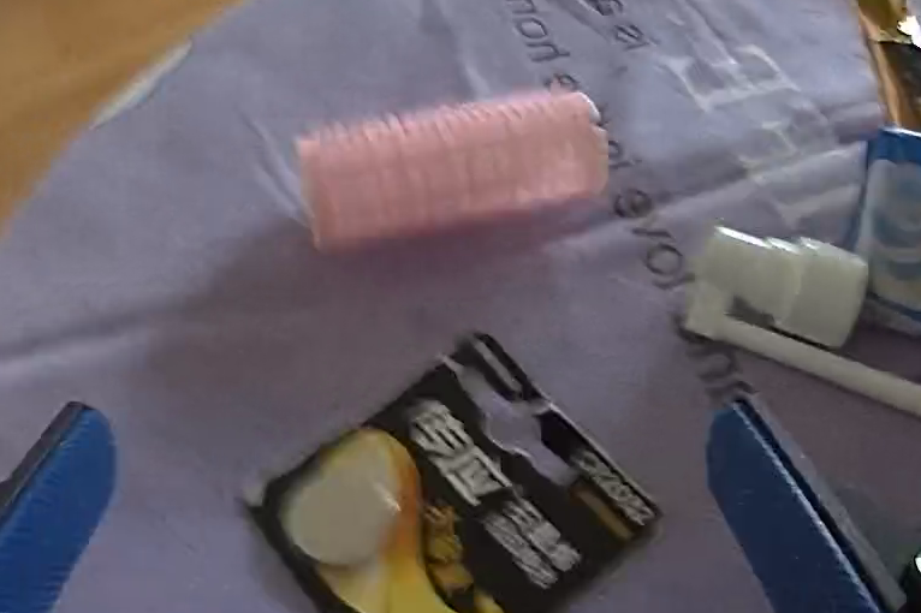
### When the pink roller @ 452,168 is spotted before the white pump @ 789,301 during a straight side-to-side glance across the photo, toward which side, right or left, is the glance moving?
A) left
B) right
B

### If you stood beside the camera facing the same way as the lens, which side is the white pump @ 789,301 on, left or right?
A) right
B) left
A

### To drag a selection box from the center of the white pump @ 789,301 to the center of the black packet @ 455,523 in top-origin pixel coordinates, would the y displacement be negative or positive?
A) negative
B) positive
B

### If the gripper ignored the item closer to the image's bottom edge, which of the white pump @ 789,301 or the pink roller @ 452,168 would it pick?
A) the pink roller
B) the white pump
A

